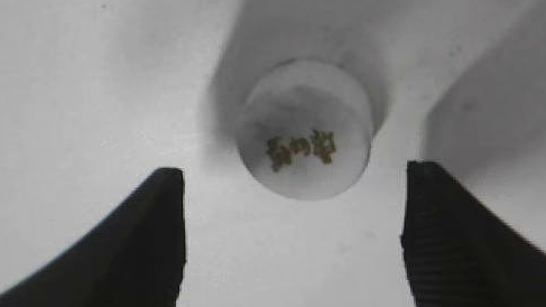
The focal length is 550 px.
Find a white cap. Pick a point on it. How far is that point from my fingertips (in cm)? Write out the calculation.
Where the fingertips would meet: pixel (295, 206), depth ≈ 12.1 cm
White cap: pixel (305, 130), depth ≈ 10.6 cm
Forward = object depth - fingertip depth = 10.6 - 12.1 = -1.5 cm
Right of the fingertips ≈ 0.2 cm
Down from the fingertips ≈ -1.8 cm
Straight-line distance = √(forward² + right² + down²) = √((-1.5)² + 0.2² + (-1.8)²) = 2.4 cm
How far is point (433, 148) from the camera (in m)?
0.12
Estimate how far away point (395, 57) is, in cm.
10.8
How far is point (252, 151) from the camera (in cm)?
11.0
